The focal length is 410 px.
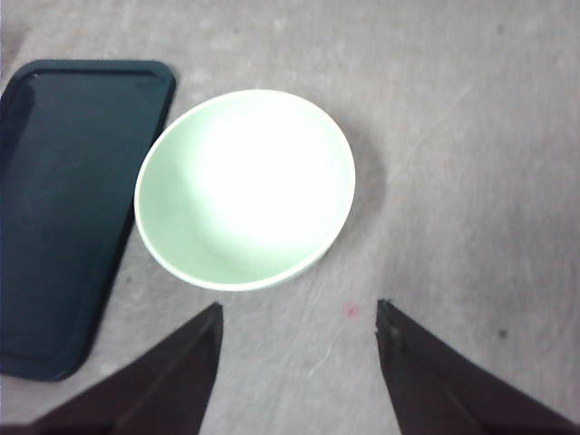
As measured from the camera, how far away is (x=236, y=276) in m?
0.250

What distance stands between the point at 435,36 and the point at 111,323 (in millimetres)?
332

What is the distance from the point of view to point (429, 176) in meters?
0.292

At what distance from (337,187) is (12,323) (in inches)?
9.68

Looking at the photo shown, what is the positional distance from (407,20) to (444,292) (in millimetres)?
234

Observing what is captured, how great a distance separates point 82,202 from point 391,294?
0.790ft

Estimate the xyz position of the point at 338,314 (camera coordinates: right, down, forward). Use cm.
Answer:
(2.6, 6.3, 26.3)

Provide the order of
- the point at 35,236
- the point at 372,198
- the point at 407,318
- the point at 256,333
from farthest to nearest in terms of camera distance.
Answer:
the point at 35,236 → the point at 372,198 → the point at 256,333 → the point at 407,318

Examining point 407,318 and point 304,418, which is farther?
point 304,418

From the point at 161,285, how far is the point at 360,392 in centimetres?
15.1

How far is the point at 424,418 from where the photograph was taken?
3.46 inches

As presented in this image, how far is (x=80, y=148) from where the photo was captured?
34.0cm

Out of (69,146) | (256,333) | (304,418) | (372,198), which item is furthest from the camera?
(69,146)

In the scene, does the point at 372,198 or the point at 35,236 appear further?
the point at 35,236

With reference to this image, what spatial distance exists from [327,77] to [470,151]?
12.8cm

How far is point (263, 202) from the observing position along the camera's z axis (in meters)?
0.305

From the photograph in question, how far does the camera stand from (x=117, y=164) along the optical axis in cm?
32.8

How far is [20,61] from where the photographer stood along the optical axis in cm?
39.9

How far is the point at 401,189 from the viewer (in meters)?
0.291

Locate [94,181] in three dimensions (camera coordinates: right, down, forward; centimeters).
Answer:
(-16.0, -2.7, 32.5)

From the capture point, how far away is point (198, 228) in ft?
0.980

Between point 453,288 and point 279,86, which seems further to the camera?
point 279,86

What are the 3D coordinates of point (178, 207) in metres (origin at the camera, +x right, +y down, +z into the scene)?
(-0.084, -0.007, 0.287)
